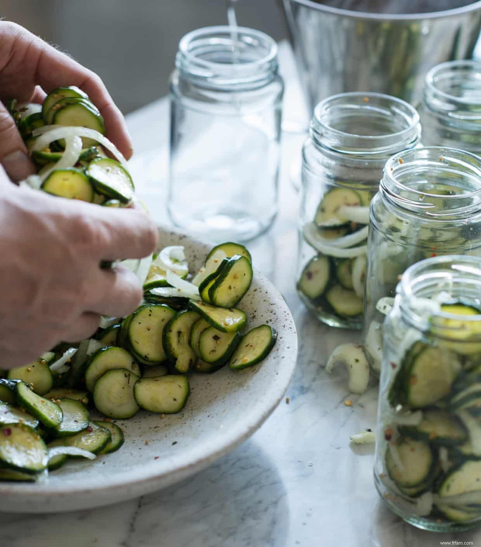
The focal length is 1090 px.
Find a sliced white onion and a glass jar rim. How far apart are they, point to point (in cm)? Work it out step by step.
Sliced white onion: pixel (78, 132), depth ≈ 60.2 cm
Glass jar rim: pixel (367, 110), depth ≈ 75.9 cm
Offset across the image ≈ 18.2 cm
Depth offset = 75.9 − 60.2 = 15.7 cm
Straight-line distance = √(offset across the image² + depth offset²) = √(18.2² + 15.7²) = 24.0 cm
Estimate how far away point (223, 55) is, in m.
0.904
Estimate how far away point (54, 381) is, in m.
0.636
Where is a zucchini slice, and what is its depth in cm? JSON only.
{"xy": [180, 341], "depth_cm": 63.7}
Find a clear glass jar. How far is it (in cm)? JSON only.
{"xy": [345, 196], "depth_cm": 71.5}
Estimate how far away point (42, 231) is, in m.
0.516
